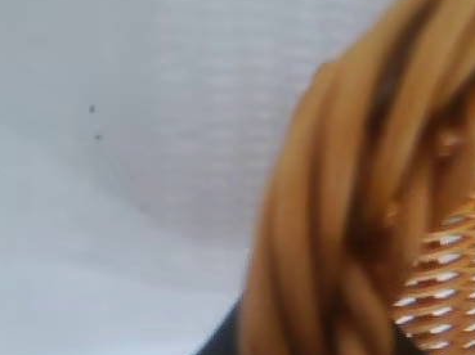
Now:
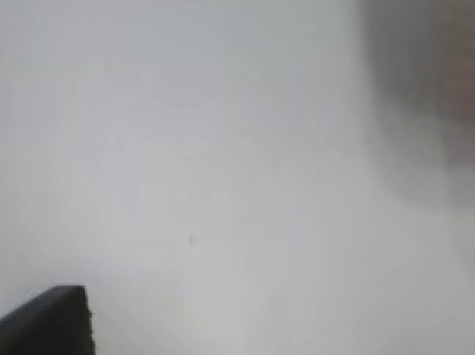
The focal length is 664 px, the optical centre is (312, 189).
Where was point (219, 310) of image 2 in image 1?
out of view
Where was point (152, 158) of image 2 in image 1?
out of view
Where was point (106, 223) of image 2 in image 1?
out of view
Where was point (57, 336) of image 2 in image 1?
on the gripper
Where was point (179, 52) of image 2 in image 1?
out of view
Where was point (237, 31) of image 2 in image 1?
out of view
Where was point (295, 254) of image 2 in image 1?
out of view
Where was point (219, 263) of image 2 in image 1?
out of view
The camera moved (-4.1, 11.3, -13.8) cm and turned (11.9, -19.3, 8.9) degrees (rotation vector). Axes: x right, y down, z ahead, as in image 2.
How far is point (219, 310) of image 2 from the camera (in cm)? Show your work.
In image 1: out of view, so can't triangulate
Estimated depth ≈ 36.0 cm
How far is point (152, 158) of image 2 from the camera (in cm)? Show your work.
In image 1: out of view, so can't triangulate
Estimated depth ≈ 34.4 cm
